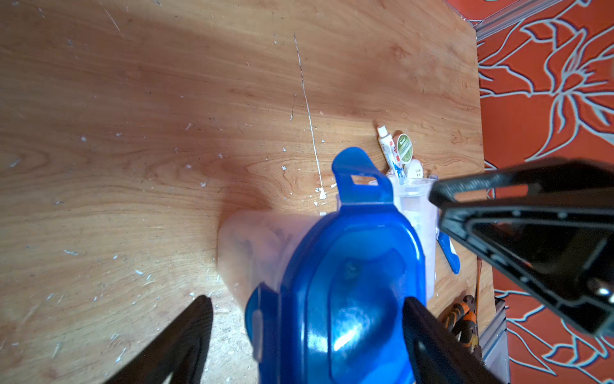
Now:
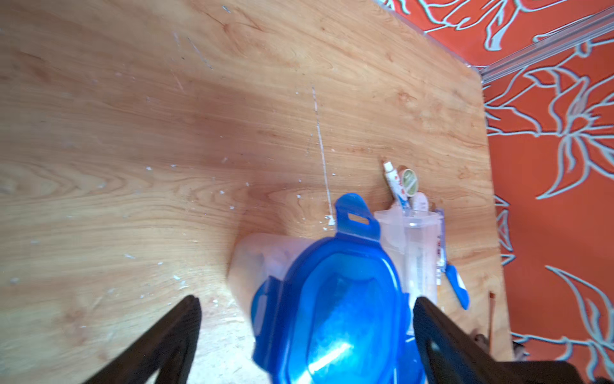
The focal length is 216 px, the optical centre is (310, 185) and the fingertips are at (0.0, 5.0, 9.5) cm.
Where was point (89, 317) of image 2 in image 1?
[22, 331]
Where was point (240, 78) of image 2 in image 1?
[201, 19]
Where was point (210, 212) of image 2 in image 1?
[175, 192]
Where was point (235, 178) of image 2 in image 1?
[204, 148]
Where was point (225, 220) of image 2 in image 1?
[196, 201]
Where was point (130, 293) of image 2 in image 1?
[79, 296]
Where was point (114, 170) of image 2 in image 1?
[31, 142]
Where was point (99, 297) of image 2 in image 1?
[33, 306]
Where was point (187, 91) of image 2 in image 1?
[126, 34]
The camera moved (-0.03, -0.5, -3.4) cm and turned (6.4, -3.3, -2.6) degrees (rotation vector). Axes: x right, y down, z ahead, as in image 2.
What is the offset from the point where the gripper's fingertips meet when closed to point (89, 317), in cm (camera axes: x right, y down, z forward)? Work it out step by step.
Same point in image 1: (22, 331)
Lens distortion: small
With the camera's turn undone = (22, 331) rotated by (-6.4, 3.3, 2.6) degrees = (27, 343)
Disparity in x = 27 - 89 = -62 px
Pixels from centre = 27 - 310 = -283 px
Depth = (focal length * move right - pixels from centre * move ahead) / disparity = (216 * (-0.03) - (-283) * (-3.4)) / (-62) = (-6.48 - 962.2) / (-62) = -968.68 / (-62) = 15.6 cm
Right of the camera ≈ -16.1 cm
Down from the camera ≈ 8.9 cm
From the fingertips = (right, down, depth) - fingertips = (-16.1, 8.9, 15.6) - (0.0, 5.0, 9.5) = (-16.1, 3.9, 6.1) cm
Would closing now pinch that exact spot? no
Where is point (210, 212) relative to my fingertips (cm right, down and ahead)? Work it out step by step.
Same point in image 1: (175, 192)
Lens distortion: small
With the camera's turn undone = (175, 192) rotated by (-6.4, 3.3, 2.6) degrees = (190, 210)
Disparity in x = 190 - 210 = -20 px
Pixels from centre = 190 - 310 = -120 px
Depth = (focal length * move right - pixels from centre * move ahead) / disparity = (216 * (-0.03) - (-120) * (-3.4)) / (-20) = (-6.48 - 408) / (-20) = -414.48 / (-20) = 20.7 cm
Right of the camera ≈ -9.6 cm
Down from the camera ≈ 2.4 cm
From the fingertips = (right, down, depth) - fingertips = (-9.6, 2.4, 20.7) - (0.0, 5.0, 9.5) = (-9.6, -2.6, 11.2) cm
Would closing now pinch that exact spot? no
